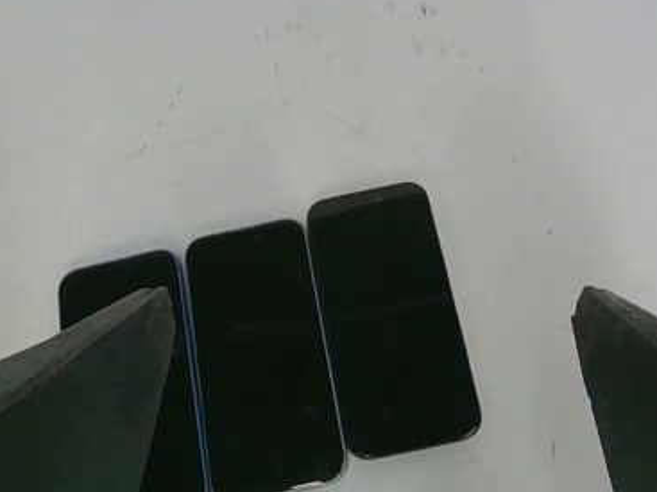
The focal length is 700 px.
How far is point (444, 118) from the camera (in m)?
0.432
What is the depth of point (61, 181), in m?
0.432
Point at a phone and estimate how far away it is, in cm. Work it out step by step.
Position in the image: (274, 442)
Endpoints: (234, 231), (282, 490)
Apparent size = sqrt((282 - 234)^2 + (490 - 231)^2) = 263 px
True size: about 14.3 cm
Distance = focal length * true size / apparent size = 700 * 14.3 / 263 = 38.1 cm
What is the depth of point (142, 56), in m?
0.466
